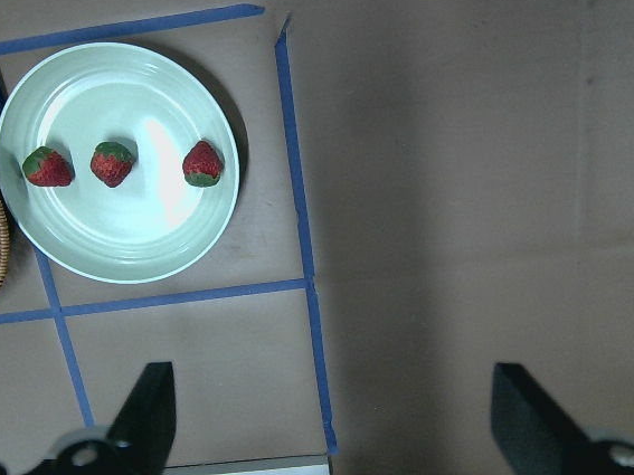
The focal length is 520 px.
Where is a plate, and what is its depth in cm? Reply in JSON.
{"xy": [138, 231], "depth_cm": 45.1}
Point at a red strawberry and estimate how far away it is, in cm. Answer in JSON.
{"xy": [46, 168], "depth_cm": 40.9}
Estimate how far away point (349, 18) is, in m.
0.406
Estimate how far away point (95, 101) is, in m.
0.422
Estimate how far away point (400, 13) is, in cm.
40.5
